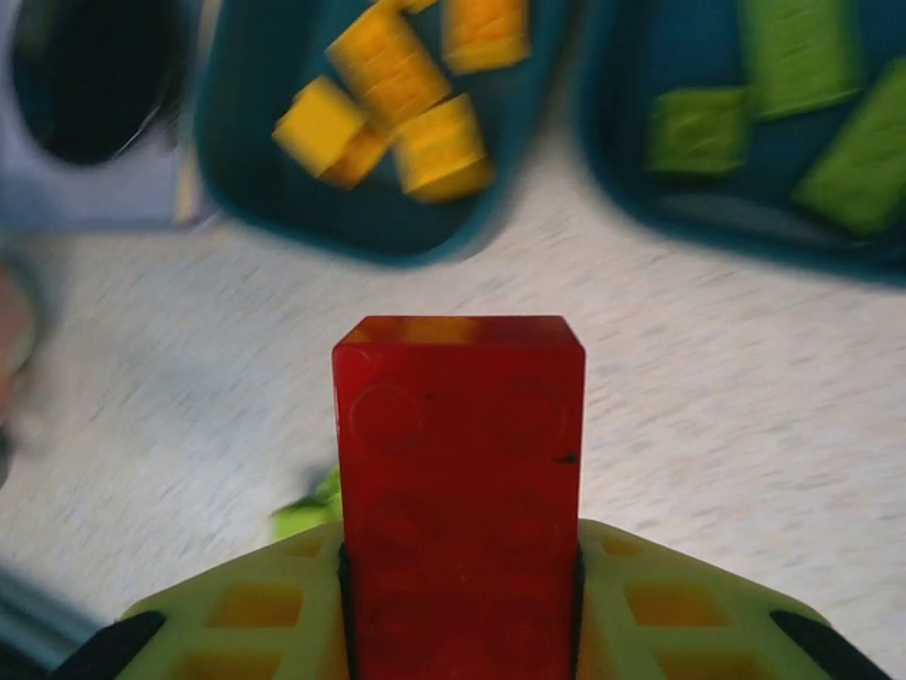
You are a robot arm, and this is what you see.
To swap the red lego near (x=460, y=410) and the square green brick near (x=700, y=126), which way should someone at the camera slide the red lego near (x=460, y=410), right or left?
right
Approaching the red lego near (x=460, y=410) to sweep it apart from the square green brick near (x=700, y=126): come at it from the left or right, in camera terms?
right
